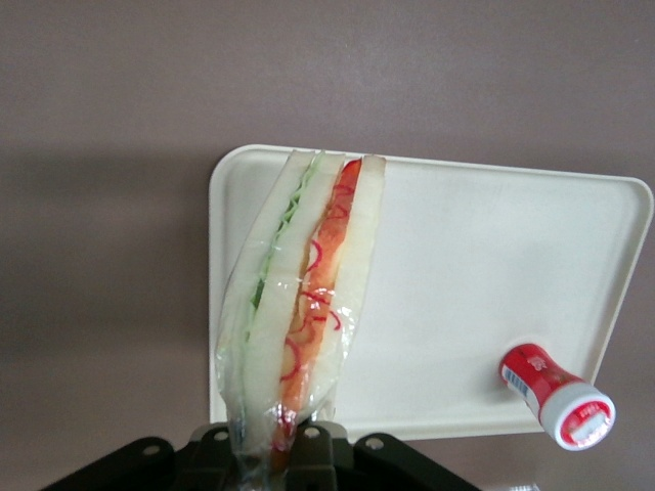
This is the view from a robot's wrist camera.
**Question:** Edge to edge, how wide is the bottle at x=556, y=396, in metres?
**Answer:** 0.048 metres

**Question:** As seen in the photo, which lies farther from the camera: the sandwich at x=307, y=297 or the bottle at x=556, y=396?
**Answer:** The bottle is more distant.

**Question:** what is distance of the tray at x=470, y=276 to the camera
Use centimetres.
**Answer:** It's about 35.4 centimetres away.

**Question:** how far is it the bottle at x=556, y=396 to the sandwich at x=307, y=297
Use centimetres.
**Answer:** roughly 30.2 centimetres

